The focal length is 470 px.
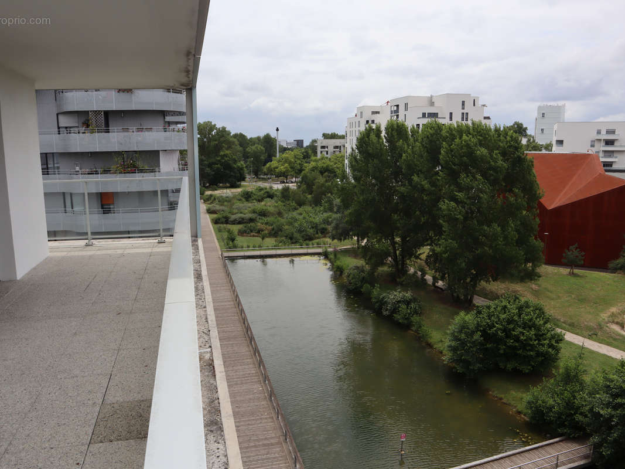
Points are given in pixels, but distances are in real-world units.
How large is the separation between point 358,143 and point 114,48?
1733 cm

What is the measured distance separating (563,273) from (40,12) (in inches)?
838

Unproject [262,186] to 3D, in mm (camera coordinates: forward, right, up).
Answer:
(50277, -5445, 5154)

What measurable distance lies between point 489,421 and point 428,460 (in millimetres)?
2314

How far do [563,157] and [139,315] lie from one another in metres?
23.7

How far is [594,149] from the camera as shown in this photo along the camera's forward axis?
154ft

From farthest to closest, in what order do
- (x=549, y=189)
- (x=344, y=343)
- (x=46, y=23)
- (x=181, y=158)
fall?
(x=181, y=158) → (x=549, y=189) → (x=344, y=343) → (x=46, y=23)

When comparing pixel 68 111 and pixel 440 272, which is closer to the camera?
pixel 68 111

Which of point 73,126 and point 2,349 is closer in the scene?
point 2,349

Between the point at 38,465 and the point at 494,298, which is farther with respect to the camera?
the point at 494,298

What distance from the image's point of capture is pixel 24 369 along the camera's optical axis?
2.63 meters

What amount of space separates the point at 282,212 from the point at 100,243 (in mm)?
28788

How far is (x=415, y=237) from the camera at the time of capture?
1898 centimetres

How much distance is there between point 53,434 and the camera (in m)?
2.04

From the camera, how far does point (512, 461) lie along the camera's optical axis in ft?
29.7

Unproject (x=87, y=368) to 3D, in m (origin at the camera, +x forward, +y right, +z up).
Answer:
(2.66, -1.30, -0.77)

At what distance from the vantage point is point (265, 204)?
3794 cm

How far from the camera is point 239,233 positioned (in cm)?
3086

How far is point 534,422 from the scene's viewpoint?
1042 cm

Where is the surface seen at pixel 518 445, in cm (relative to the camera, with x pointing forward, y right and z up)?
(983, 427, -439)

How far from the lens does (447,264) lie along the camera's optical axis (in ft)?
52.3

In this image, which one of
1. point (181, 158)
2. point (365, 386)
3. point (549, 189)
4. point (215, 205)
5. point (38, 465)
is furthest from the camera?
point (215, 205)

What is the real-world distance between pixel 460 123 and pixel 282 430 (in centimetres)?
1250
